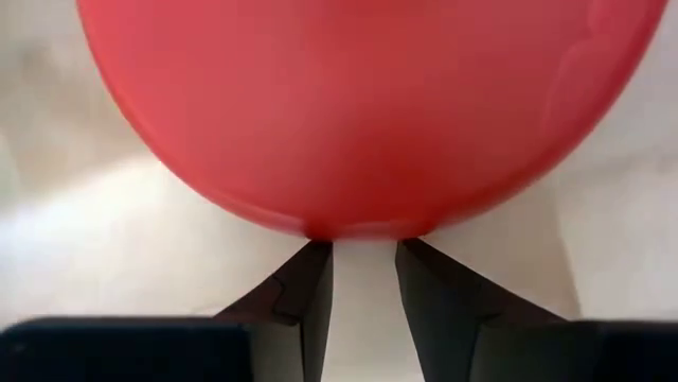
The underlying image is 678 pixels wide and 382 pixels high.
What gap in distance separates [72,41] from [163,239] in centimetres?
7.3

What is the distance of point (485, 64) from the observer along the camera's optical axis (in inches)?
3.33

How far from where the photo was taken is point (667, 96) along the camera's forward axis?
101 millimetres

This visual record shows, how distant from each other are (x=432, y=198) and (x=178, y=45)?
0.260 feet

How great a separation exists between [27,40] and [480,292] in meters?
0.159

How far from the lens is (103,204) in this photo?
0.118 m

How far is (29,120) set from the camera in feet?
0.387

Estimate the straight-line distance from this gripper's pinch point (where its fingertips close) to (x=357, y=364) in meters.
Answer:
0.041

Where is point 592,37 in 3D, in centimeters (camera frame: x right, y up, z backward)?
(6.2, 3.7, -8.3)

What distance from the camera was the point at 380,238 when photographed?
92mm

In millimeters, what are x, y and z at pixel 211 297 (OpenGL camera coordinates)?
(-43, -36, -116)

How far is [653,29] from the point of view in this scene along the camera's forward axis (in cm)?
8.4

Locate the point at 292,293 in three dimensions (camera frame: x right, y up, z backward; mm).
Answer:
(-9, -20, -67)

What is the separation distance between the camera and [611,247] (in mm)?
105

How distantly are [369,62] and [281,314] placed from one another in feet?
0.209

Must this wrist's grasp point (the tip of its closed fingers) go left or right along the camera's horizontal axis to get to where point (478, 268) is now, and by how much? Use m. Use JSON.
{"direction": "right", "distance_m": 0.035}

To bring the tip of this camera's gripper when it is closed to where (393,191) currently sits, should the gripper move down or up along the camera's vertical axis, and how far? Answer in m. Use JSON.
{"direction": "up", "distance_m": 0.018}

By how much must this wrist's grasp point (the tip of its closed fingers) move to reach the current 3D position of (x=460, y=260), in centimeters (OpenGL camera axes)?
(2.9, -0.4, -0.2)

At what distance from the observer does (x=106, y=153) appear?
11.6 cm

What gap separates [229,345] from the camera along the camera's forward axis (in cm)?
3.4

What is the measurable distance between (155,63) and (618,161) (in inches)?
5.45

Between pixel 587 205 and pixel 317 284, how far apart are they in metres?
0.090

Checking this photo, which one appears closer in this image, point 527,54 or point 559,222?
point 527,54
